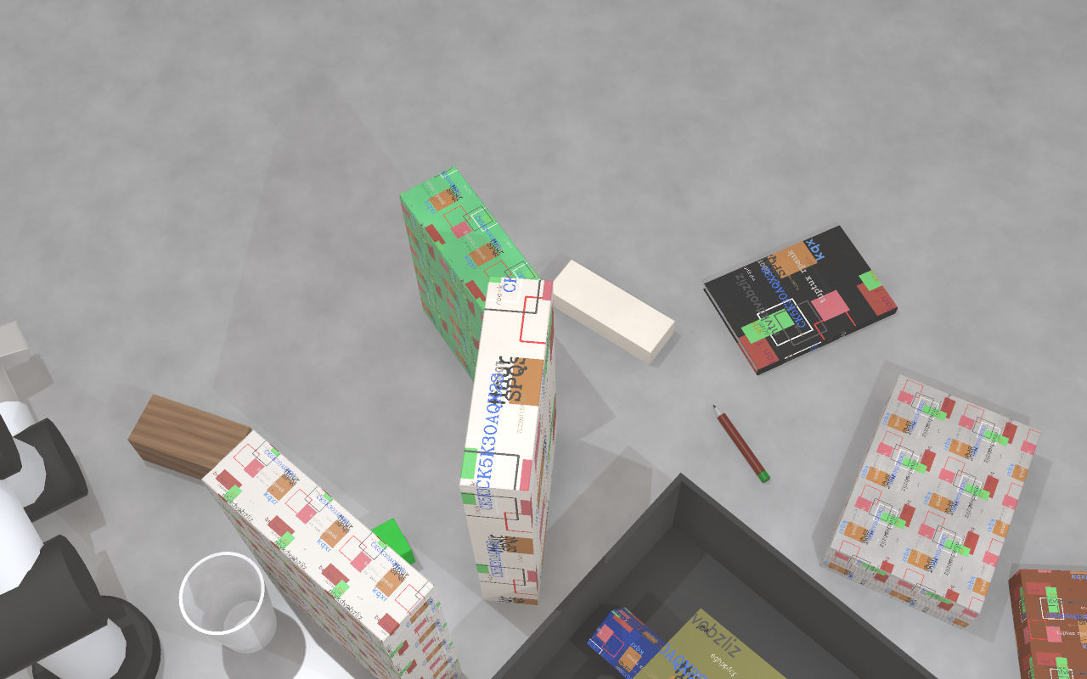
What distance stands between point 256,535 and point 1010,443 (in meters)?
0.72

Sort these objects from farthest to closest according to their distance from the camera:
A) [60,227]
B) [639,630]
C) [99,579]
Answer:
[60,227], [99,579], [639,630]

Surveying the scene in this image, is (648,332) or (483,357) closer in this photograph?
(483,357)

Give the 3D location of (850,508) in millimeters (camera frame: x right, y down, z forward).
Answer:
(293, 162, 1207)

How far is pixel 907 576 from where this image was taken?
117.4 centimetres

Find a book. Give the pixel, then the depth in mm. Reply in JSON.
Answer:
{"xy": [799, 300], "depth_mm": 1369}

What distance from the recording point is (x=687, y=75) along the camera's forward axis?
1536 millimetres

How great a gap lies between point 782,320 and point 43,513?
77.6cm

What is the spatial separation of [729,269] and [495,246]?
13.72 inches

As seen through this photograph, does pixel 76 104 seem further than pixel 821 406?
Yes

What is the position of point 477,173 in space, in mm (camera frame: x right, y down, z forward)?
(-77, -194, 1473)

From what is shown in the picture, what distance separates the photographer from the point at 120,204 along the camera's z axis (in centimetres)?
146.2

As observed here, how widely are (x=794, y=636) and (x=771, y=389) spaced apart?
264mm

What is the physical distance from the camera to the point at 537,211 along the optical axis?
1446mm

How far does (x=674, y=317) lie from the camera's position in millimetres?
1377

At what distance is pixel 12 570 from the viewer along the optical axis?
1.01 metres

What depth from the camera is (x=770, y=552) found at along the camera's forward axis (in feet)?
3.69

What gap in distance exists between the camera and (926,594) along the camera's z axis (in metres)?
1.18
